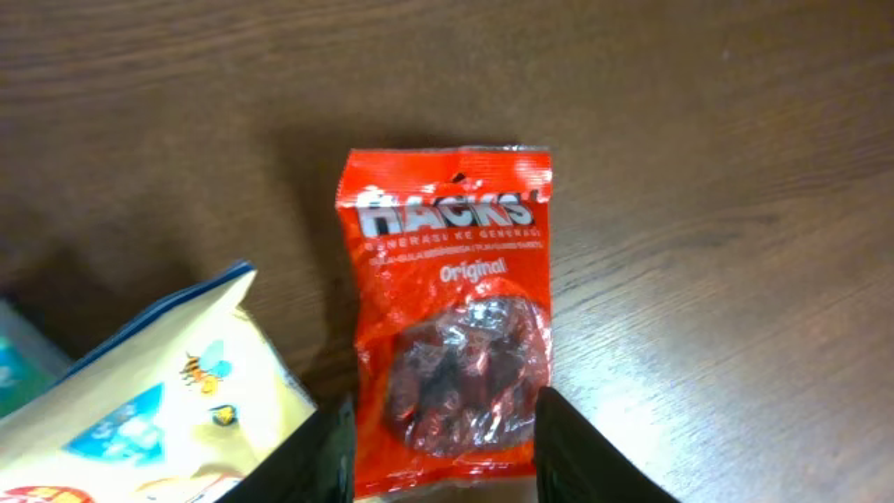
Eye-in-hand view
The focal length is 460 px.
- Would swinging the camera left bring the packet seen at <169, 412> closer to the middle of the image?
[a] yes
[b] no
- a
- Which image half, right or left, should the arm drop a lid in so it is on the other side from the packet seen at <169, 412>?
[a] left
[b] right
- b
